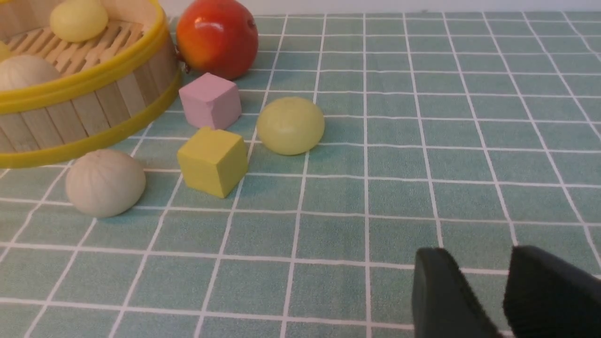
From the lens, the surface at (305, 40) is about 19 inches away.
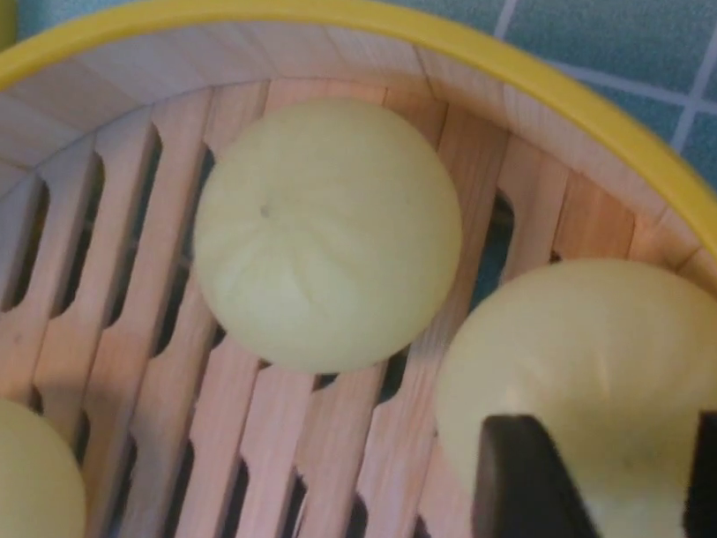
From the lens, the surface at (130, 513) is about 7 inches away.
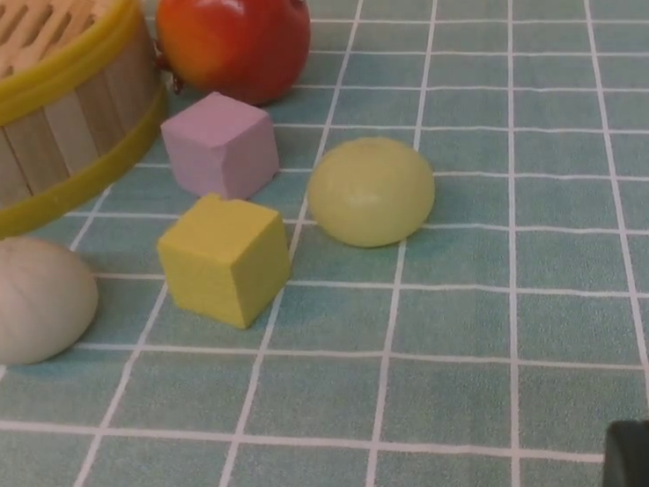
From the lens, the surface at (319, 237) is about 14 inches away.
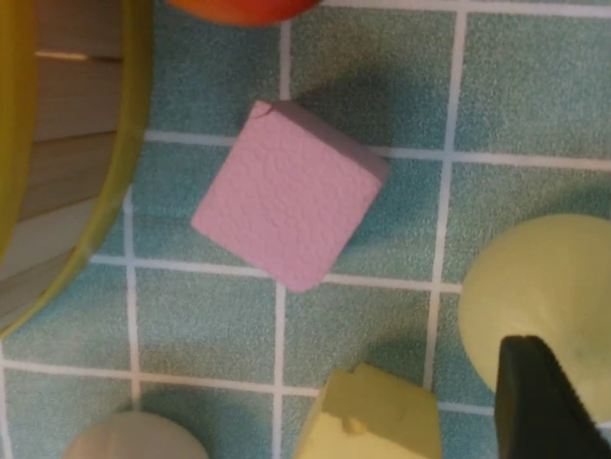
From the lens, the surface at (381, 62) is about 6 inches away.
